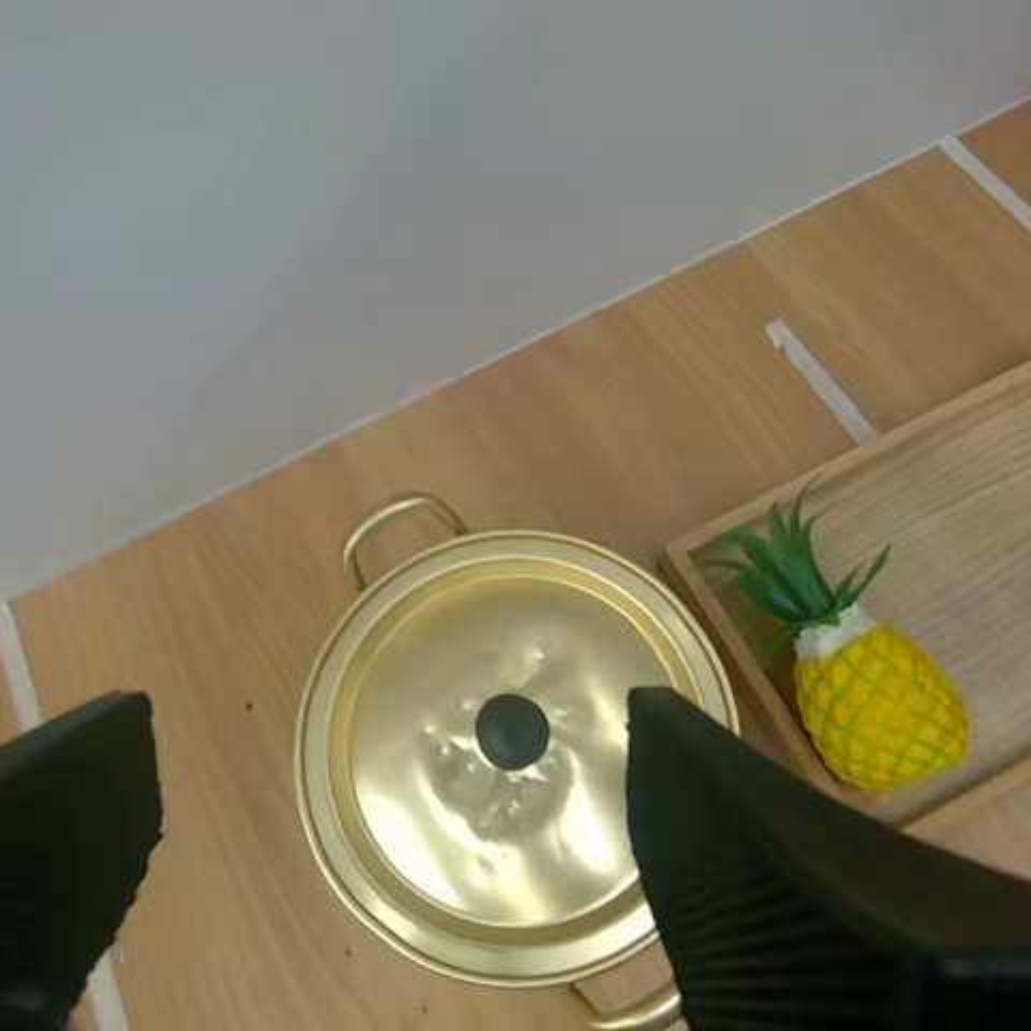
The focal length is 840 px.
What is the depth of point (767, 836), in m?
0.071
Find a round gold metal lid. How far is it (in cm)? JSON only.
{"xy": [460, 735], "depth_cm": 32.4}
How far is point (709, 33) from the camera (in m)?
0.336
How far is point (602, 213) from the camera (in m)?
0.408
